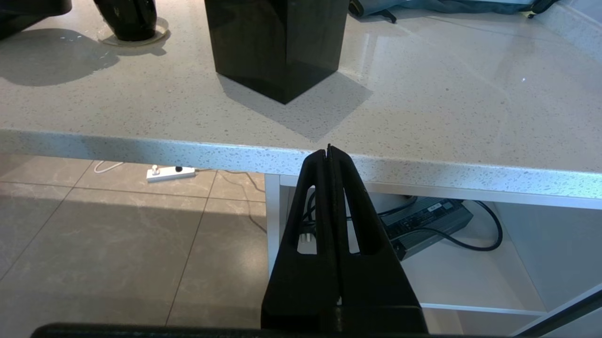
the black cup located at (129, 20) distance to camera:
45.5 centimetres
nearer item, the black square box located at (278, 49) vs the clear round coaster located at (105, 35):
the black square box
